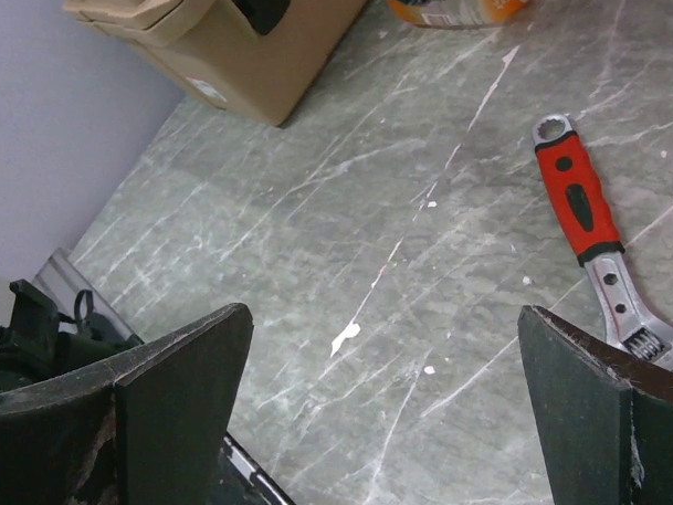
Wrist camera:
### Hand placement for shoving the red-handled wrench near <640, 334> toward the gripper: left or right side of it, from the camera's view?
right

### Starting from the centre of the picture, which direction leads toward the red-handled wrench near <640, 334>, right or left?
right

